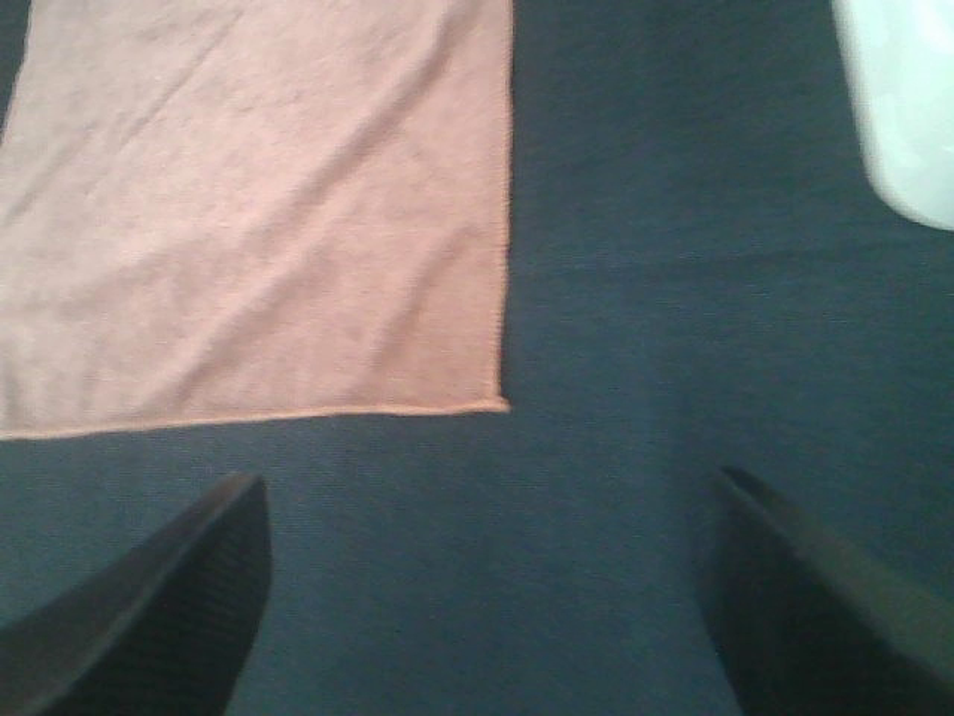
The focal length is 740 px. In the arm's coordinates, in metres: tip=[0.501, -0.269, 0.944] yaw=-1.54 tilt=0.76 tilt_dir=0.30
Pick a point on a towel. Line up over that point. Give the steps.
Towel: pixel (254, 190)
Spot straight below the gripper: (584, 580)
Offset right in the image ≈ -0.173 m
Offset up in the image ≈ 0.208 m
Image right, in the arm's axes = (cos(yaw), sin(yaw)) = (cos(-1.54), sin(-1.54)) = (0.031, -1.000)
Image up, in the arm's axes = (-sin(yaw), cos(yaw)) = (1.000, 0.031)
Move = offset right × image right + offset up × image up = -0.173 × (0.031, -1.000) + 0.208 × (1.000, 0.031) = (0.203, 0.179) m
New position = tip + move = (0.501, -0.269) + (0.203, 0.179) = (0.704, -0.090) m
Distance to move = √(0.203² + 0.179²) = 0.271 m
Lined up before moving (within 0.02 m)? 0.271 ≥ 0.02, so no
